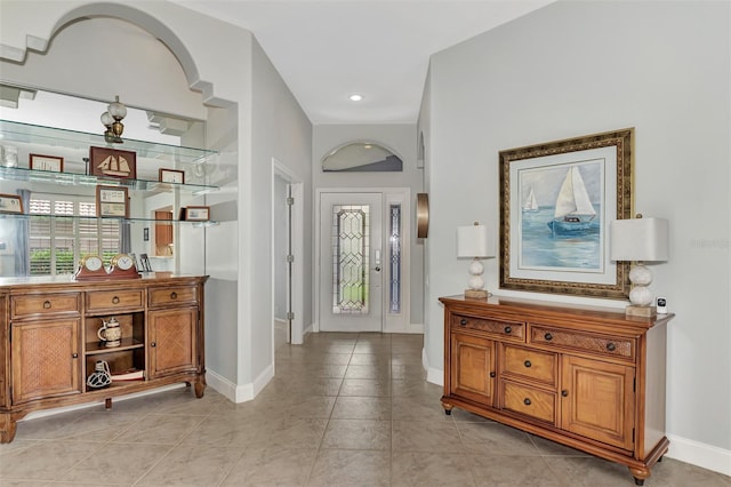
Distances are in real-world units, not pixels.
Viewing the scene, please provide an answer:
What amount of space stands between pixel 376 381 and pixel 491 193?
6.58 ft

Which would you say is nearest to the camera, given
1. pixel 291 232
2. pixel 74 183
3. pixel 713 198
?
pixel 713 198

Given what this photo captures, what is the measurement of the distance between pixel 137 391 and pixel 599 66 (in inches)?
160

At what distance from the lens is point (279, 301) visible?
522cm

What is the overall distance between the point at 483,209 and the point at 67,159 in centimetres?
319

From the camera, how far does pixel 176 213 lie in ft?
11.1

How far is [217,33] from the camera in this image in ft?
10.1

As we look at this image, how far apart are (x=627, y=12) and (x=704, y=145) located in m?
1.00

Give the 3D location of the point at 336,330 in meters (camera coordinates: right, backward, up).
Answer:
(-0.43, -5.68, -1.29)

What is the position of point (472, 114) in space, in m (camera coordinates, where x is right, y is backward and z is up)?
(0.93, -3.35, 1.12)

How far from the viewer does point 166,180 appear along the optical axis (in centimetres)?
316

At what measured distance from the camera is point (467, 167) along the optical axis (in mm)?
3375

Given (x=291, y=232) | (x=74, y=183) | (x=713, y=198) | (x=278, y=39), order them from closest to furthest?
(x=713, y=198)
(x=74, y=183)
(x=278, y=39)
(x=291, y=232)

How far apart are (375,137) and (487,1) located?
290cm

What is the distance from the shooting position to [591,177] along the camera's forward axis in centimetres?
261

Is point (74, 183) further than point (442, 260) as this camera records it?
No

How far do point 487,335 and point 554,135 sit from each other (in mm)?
1545

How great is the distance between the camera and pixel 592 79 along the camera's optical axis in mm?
2639

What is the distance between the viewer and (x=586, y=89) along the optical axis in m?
2.67

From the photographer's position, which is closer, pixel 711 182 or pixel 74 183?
pixel 711 182

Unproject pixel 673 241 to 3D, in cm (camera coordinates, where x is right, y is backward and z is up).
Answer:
(186, -232, 1)

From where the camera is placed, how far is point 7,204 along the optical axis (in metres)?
2.51
